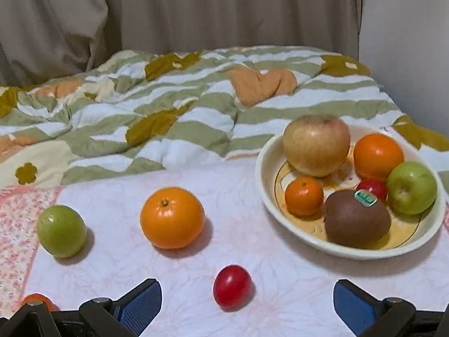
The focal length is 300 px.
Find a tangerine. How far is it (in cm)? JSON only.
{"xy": [172, 217], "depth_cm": 25.2}
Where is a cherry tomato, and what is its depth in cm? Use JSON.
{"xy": [233, 284], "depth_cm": 22.6}
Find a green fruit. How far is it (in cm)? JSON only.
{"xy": [60, 226], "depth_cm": 25.1}
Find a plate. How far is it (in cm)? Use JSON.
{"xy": [409, 233], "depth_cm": 26.6}
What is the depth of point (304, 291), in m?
0.243
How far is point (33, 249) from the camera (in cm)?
28.3
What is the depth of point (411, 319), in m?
0.077
